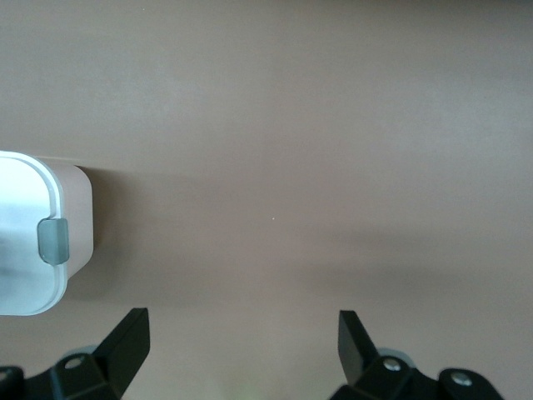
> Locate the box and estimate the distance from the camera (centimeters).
(33, 251), 44.0cm
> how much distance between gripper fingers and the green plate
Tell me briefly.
The camera can't see the green plate from here.
